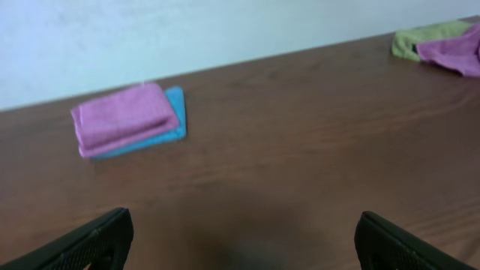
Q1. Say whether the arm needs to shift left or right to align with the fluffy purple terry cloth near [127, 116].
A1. left

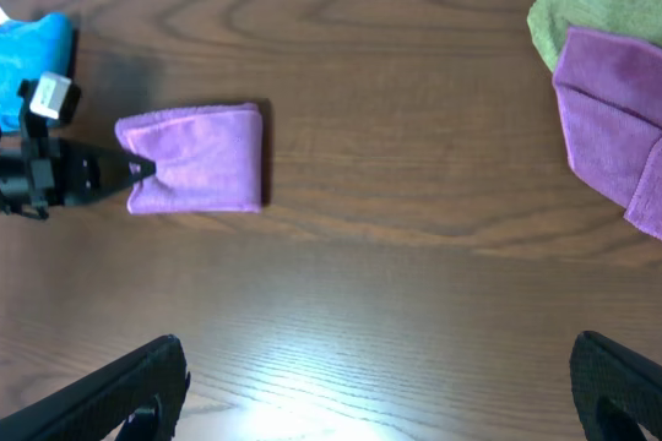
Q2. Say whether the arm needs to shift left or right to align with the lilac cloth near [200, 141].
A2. left

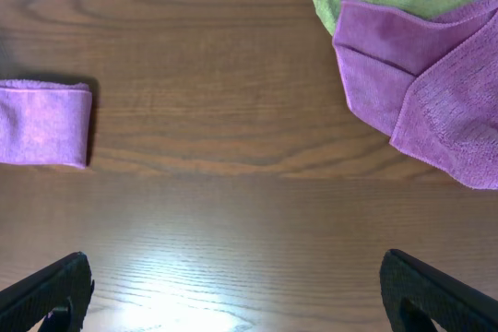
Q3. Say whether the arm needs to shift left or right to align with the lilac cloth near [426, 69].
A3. right

